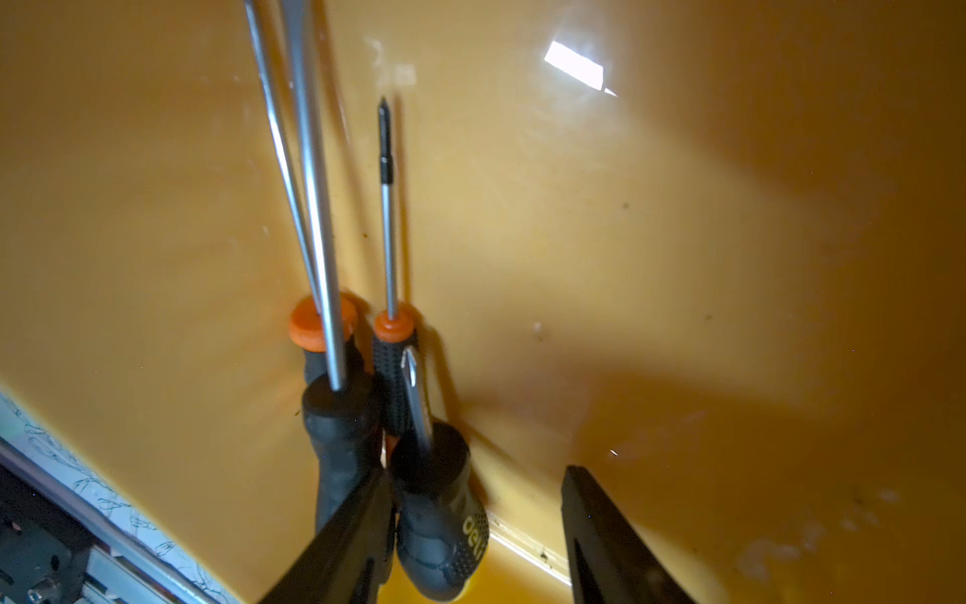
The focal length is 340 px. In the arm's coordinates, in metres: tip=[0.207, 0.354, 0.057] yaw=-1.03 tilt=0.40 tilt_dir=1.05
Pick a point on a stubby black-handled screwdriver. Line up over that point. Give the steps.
Stubby black-handled screwdriver: at (440, 501)
Where the gripper would land: (487, 455)
Gap right in the picture ≈ -0.012 m
Gap up in the picture ≈ -0.006 m
Picture right, in the arm's axes = (cos(yaw), sin(yaw)) = (cos(-1.03), sin(-1.03)) = (0.515, -0.857)
Picture up, in the arm's axes = (-sin(yaw), cos(yaw)) = (0.857, 0.515)
Move = gap right × picture right + gap up × picture up = -0.012 × (0.515, -0.857) + (-0.006) × (0.857, 0.515) = (-0.011, 0.007) m
New position = tip + move = (0.207, 0.354) + (-0.011, 0.007) = (0.196, 0.361) m
Length of the move = √((-0.011)² + 0.007²) = 0.013 m
Lined up to begin with (within 0.02 m)? 0.013 < 0.02, so yes
